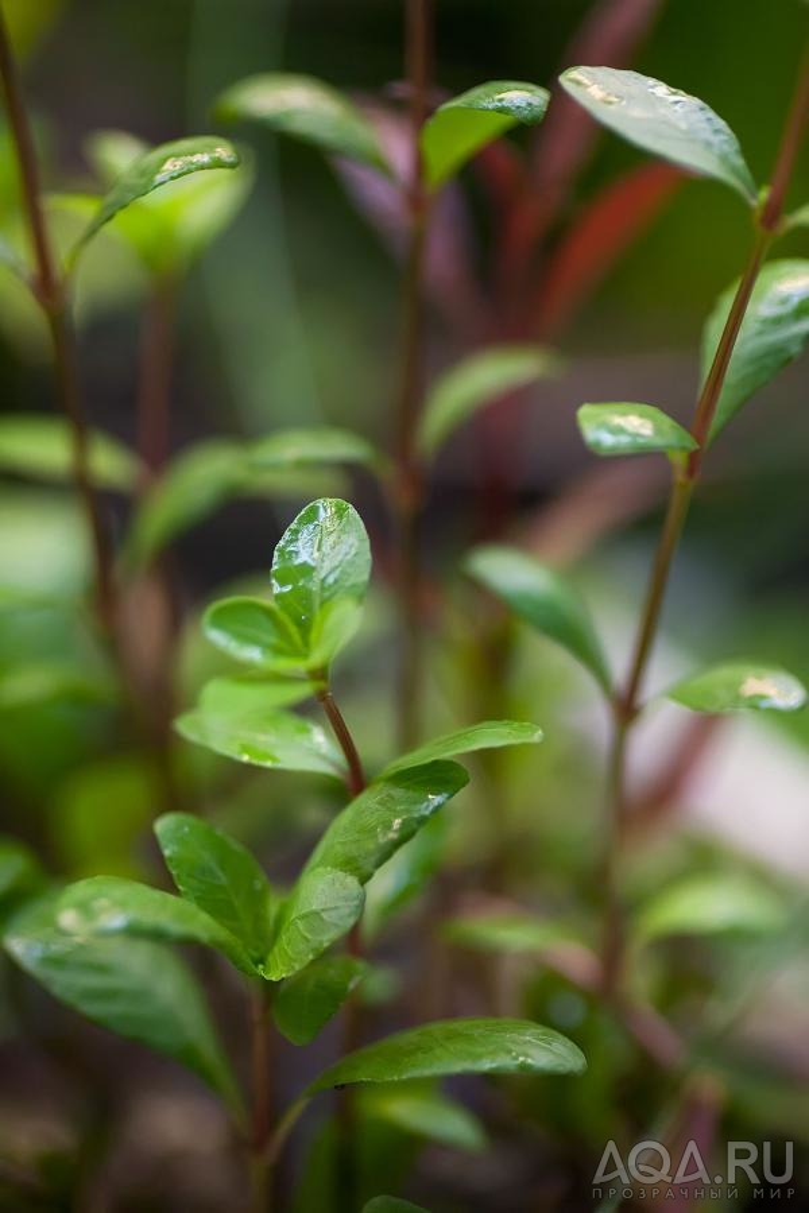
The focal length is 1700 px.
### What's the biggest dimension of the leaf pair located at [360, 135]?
Approximately 43 millimeters

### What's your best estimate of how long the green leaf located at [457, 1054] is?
Approximately 31 millimeters

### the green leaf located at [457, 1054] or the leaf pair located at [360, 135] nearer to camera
The green leaf

